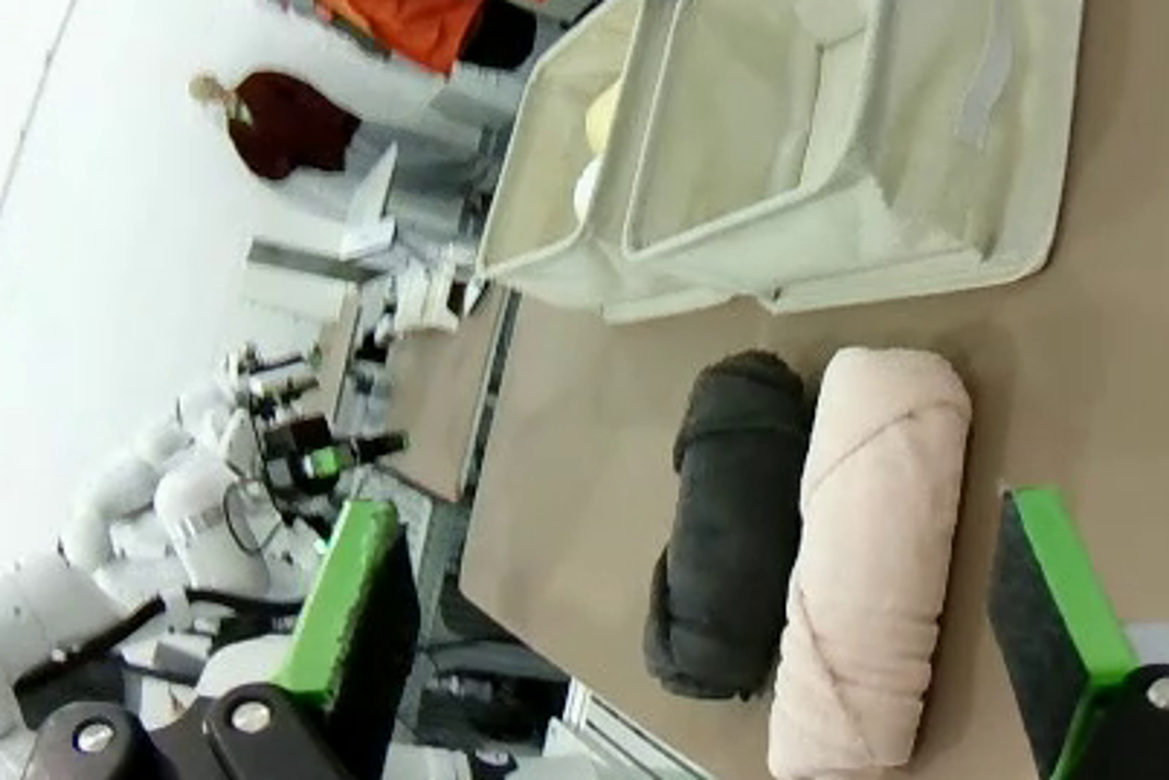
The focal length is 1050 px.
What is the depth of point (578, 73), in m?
0.973
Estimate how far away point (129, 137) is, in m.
4.248
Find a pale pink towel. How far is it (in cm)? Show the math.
Location: (880, 491)
Endpoints: (798, 558), (944, 577)
Apparent size = sqrt((944 - 798)^2 + (577 - 558)^2) = 147 px
Actual size: about 7.1 cm
Distance = focal length * actual size / apparent size = 1050 * 7.1 / 147 = 50.7 cm
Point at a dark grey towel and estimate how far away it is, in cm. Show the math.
Location: (717, 584)
Endpoints: (702, 698), (760, 355)
Apparent size = sqrt((760 - 702)^2 + (698 - 355)^2) = 348 px
Actual size: about 20.9 cm
Distance = focal length * actual size / apparent size = 1050 * 20.9 / 348 = 63.1 cm
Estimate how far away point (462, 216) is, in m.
4.644
